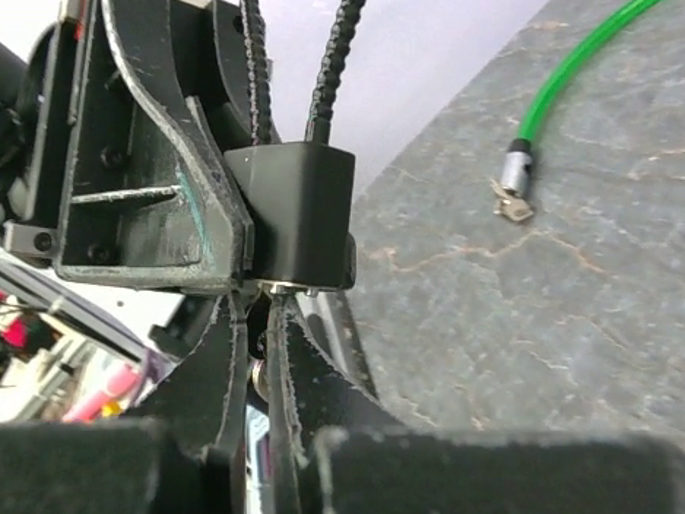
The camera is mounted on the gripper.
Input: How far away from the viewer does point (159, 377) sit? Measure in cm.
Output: 84.6
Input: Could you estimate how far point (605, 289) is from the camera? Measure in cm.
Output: 40.6
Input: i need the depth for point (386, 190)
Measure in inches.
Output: 27.5
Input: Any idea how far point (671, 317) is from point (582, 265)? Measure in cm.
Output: 7.6
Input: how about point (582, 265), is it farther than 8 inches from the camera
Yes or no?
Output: Yes.
